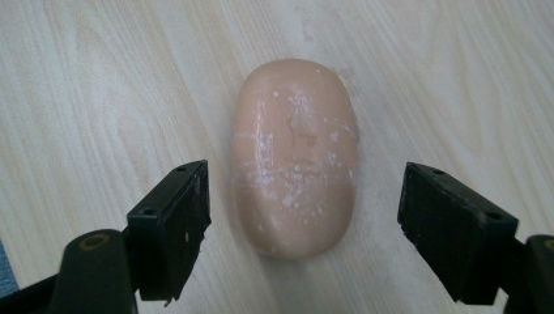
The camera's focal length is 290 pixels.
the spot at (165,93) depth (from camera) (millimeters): 145
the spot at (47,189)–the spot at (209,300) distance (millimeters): 95
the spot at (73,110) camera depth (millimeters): 140
